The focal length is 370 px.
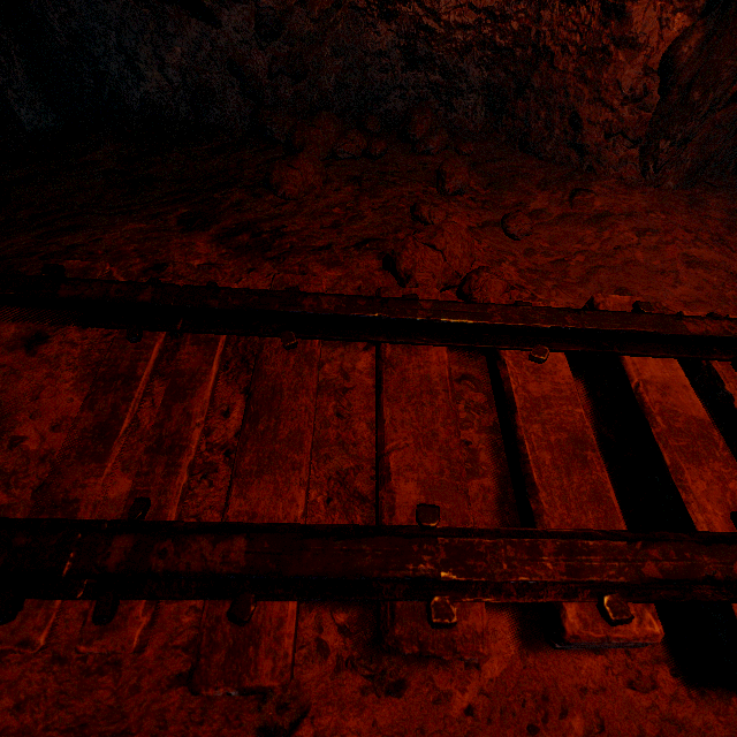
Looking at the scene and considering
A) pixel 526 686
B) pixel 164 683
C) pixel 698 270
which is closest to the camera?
pixel 164 683

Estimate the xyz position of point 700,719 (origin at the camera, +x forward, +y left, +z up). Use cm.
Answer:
(92, -83, -88)

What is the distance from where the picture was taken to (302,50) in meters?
2.21

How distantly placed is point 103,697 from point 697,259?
2853 millimetres

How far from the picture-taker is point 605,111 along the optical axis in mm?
2180

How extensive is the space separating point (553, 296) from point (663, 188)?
145 cm

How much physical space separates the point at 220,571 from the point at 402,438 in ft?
1.76

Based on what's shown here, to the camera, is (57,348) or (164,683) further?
(57,348)

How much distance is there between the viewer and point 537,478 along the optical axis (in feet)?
3.30

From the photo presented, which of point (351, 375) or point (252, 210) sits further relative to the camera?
point (252, 210)

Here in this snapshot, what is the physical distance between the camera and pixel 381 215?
5.84 ft

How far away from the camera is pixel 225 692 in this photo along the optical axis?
72cm

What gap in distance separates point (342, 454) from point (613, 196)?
227 centimetres

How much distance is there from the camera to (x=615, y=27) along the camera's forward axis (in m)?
2.00

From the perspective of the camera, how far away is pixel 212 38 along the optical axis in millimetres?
2121

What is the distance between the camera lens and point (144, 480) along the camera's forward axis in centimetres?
92

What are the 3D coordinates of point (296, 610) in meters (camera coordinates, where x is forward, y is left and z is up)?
(0.82, 0.16, -0.54)

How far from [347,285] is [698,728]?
158cm

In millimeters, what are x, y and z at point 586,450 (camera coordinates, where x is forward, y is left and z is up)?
(1062, -629, -237)

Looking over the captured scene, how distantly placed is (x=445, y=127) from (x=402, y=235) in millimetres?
1536

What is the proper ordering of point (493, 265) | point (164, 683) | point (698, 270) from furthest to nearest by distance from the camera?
point (698, 270)
point (493, 265)
point (164, 683)

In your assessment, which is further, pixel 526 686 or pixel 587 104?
pixel 587 104

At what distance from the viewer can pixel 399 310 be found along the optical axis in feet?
3.87
